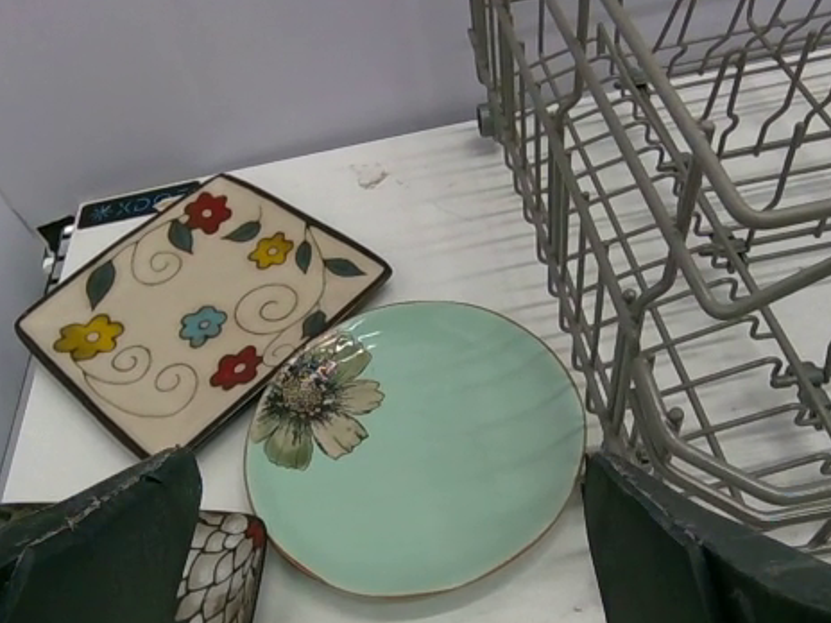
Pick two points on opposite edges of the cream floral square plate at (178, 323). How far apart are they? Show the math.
Actual span ≈ 21.6 cm
Edge pixels: (84, 403), (300, 212)
Span in pixels = √((300 - 84)² + (403 - 212)²) = 288 px
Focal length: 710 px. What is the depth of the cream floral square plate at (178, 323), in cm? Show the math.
Distance = focal length · actual span / span in pixels = 710 · 21.6 / 288 = 53.3 cm
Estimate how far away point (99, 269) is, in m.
0.554
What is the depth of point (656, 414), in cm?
25.2
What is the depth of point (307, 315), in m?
0.496
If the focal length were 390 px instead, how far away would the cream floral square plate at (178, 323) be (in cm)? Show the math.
Distance = focal length · actual span / span in pixels = 390 · 21.6 / 288 = 29.2 cm
